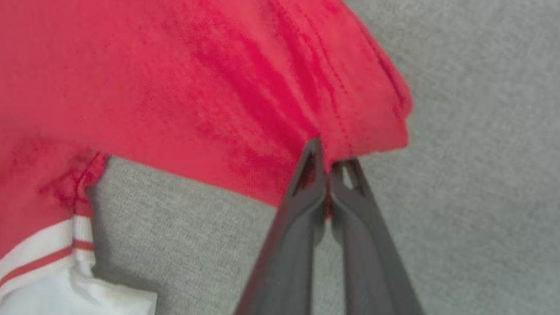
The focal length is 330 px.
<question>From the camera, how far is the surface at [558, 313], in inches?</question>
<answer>6.0 inches.</answer>
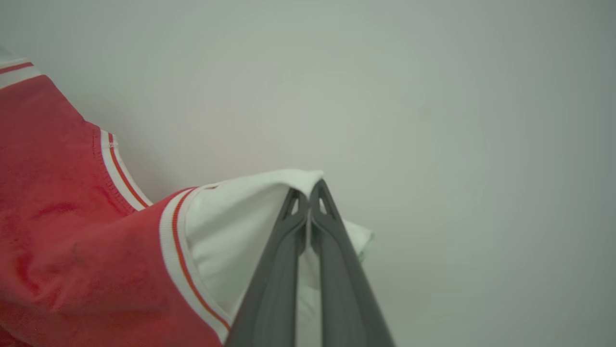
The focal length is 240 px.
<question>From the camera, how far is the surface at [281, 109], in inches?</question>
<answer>9.0 inches.</answer>
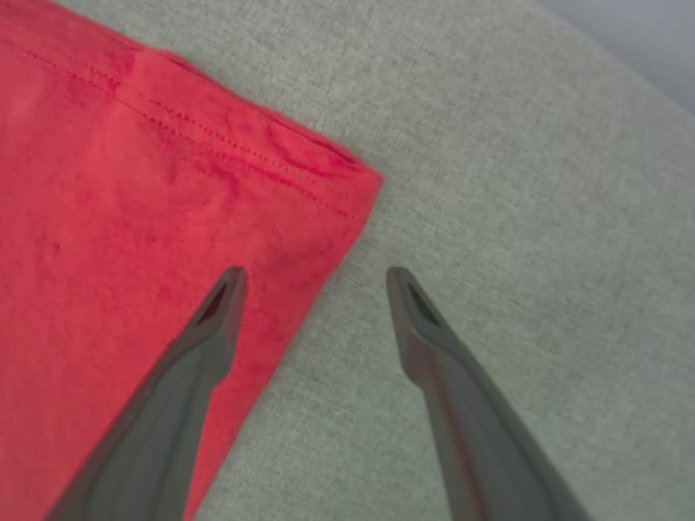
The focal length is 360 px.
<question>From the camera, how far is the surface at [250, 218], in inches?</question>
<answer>5.1 inches.</answer>
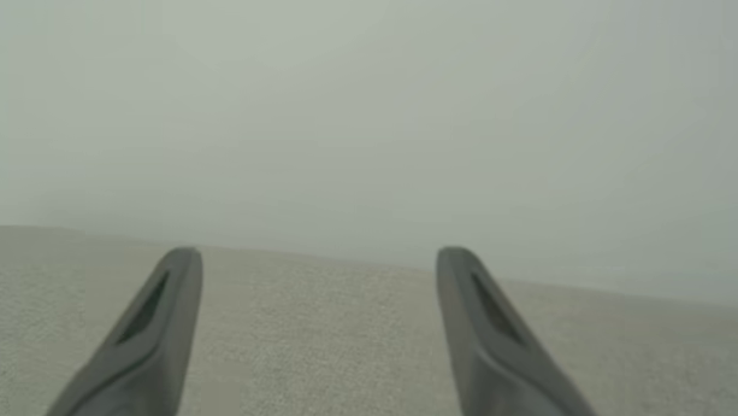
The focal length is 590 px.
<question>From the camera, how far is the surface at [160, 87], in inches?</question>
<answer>26.9 inches.</answer>
